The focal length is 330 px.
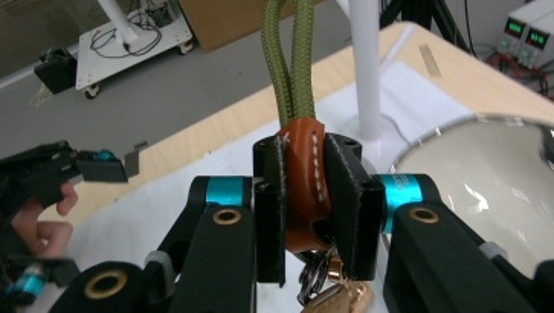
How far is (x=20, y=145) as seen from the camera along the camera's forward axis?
5.376 feet

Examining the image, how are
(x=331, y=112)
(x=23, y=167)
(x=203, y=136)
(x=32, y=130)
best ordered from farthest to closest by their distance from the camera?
(x=32, y=130), (x=203, y=136), (x=331, y=112), (x=23, y=167)

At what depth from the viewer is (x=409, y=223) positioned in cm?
6.8

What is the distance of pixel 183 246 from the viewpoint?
7.4 cm

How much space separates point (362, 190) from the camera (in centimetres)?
7.7

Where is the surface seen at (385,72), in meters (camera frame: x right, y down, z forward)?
(0.132, -0.103, 0.405)

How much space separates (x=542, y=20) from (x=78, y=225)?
1405 millimetres

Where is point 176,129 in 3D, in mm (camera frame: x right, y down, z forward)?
(-438, -120, 1429)

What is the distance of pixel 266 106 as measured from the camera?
0.45 metres

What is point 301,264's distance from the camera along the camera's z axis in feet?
0.94

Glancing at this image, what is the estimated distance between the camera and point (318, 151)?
0.343 ft

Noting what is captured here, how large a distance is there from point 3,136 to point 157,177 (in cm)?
187.1

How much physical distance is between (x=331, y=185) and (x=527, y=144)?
0.551 feet

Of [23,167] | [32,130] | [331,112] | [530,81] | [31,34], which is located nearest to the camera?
[23,167]

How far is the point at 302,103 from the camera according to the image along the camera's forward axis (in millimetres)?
122

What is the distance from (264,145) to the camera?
10.0 cm

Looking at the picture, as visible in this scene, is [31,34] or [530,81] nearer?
[530,81]

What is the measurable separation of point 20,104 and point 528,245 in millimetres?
2388

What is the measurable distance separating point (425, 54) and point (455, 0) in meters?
1.41

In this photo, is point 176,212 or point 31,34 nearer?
point 176,212

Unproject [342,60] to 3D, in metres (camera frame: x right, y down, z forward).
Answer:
(0.093, -0.136, 0.469)

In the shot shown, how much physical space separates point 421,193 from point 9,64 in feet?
8.87
